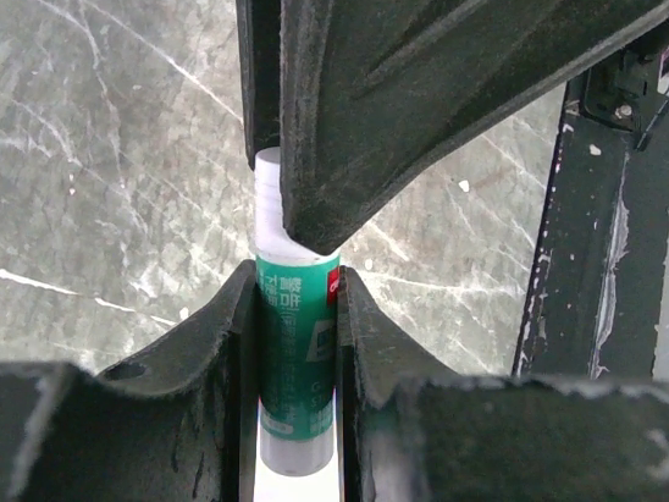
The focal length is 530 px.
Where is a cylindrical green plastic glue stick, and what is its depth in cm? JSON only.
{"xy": [296, 272], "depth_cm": 11.3}
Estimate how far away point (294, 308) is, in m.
0.11
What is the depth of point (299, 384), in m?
0.07
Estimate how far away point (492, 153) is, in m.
0.45
